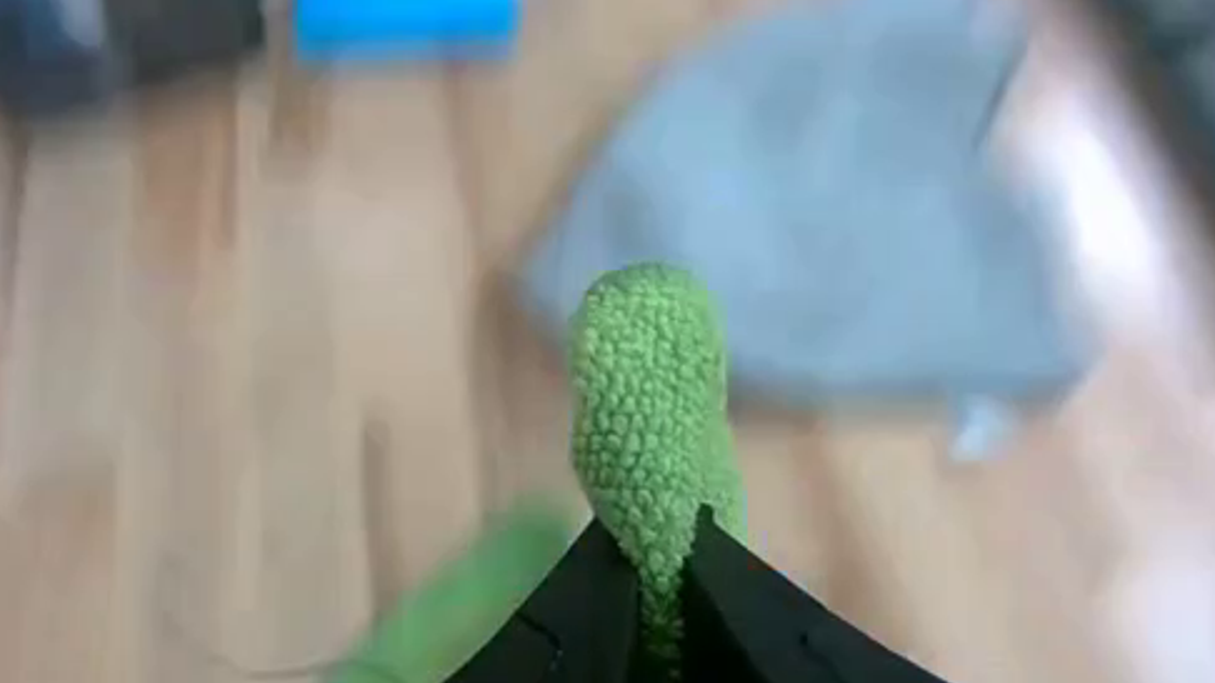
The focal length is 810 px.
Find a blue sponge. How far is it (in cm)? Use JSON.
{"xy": [368, 11], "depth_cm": 39.0}
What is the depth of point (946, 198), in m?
0.366
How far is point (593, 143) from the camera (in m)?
0.387
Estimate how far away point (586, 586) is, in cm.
8.0
